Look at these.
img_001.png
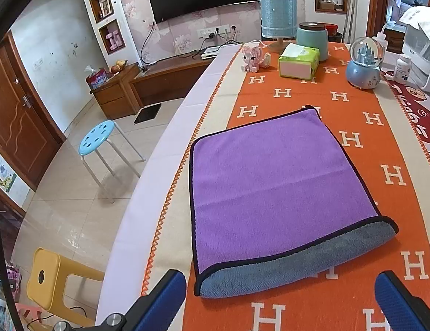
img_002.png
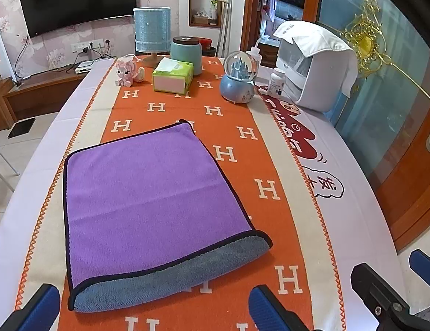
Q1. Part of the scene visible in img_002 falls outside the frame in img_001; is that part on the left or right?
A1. Right.

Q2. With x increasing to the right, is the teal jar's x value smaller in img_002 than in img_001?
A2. Yes.

